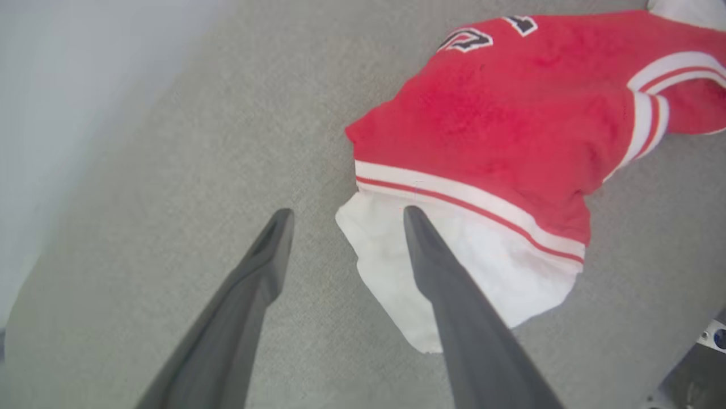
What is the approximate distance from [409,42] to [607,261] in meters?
0.23

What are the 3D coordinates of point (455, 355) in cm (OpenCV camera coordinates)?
(2.1, 3.7, 6.3)

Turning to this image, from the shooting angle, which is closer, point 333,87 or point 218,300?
point 218,300

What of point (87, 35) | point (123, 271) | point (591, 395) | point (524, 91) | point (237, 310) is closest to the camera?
point (237, 310)

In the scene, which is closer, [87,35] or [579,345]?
[579,345]

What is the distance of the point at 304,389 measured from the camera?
0.21 metres

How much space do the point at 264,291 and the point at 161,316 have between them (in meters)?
0.24

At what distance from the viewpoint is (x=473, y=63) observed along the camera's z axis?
0.17 meters

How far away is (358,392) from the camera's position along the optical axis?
0.21 meters

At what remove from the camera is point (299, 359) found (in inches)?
8.53

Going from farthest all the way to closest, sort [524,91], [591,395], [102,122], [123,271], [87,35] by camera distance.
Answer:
[102,122]
[87,35]
[123,271]
[591,395]
[524,91]

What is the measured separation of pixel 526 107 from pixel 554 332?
0.17 meters

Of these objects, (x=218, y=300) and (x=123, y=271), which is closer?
(x=218, y=300)

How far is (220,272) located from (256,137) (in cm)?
12.2

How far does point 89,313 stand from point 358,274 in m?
0.28

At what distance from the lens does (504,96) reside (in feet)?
0.53

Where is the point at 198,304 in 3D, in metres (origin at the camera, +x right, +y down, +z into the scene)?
(-0.142, 0.096, 0.237)

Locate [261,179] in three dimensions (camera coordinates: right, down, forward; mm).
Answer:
(-89, -13, 242)

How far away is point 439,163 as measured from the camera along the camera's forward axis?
17.1cm

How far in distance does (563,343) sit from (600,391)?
5.1 cm

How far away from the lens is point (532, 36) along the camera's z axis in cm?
17.0

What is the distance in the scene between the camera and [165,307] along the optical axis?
24.2cm

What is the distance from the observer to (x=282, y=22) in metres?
0.27
